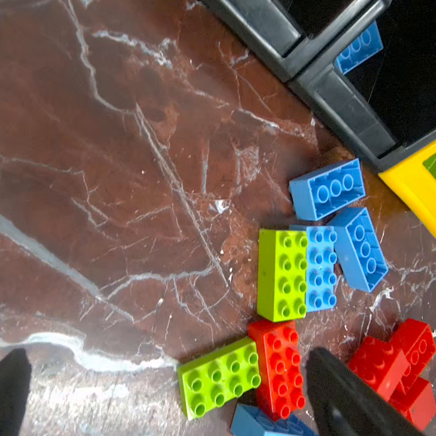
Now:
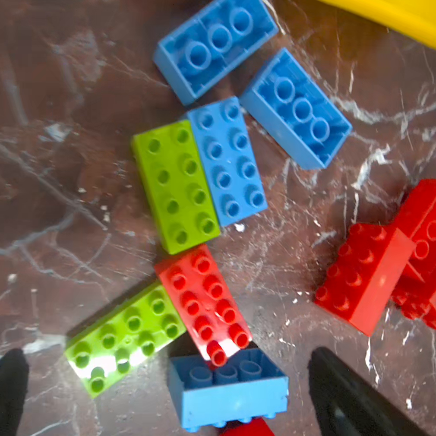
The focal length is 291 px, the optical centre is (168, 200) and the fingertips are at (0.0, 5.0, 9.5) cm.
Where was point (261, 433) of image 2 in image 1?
out of view
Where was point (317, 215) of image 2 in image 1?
[347, 322]
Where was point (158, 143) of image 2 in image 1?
[290, 241]
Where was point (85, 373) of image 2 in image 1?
[190, 397]
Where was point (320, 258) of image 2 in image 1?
[342, 355]
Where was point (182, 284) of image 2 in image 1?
[278, 346]
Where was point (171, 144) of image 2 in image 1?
[295, 245]
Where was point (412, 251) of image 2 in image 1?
[406, 368]
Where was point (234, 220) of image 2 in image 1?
[314, 310]
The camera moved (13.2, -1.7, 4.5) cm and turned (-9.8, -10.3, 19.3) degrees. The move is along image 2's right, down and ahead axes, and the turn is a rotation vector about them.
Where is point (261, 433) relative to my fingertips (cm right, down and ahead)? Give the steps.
In image 1: out of view, so can't triangulate
Depth ≈ 18.3 cm
Right of the camera ≈ 5.9 cm
Down from the camera ≈ 13.8 cm
From the fingertips = (right, down, depth) - fingertips = (5.9, 13.8, 18.3) - (0.0, 5.0, 9.5) = (5.9, 8.8, 8.8) cm
Between the fingers? no
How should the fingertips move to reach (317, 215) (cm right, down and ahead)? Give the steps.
In image 1: (347, 322)
Lens distortion: small
Without the rotation = (347, 322) rotated by (9.8, 10.3, -19.3) degrees = (446, 201)
Disparity in x = 446 - 317 = 129 px
Pixels from centre = 446 - 168 = 278 px
Depth = (focal length * move right - pixels from centre * move ahead) / disparity = (291 * 13.2 - 278 * 4.5) / 129 = (3841.2 - 1251) / 129 = 2590.2 / 129 = 20.1 cm
Right of the camera = (x - centre x) * depth / focal length = (317 - 168) * 20.1 / 291 = 10.3 cm
Down from the camera = (y - centre y) * depth / focal length = (215 - 200) * 20.1 / 291 = 1.0 cm
From the fingertips = (right, down, depth) - fingertips = (10.3, 1.0, 20.1) - (0.0, 5.0, 9.5) = (10.3, -4.0, 10.6) cm
Between the fingers? no
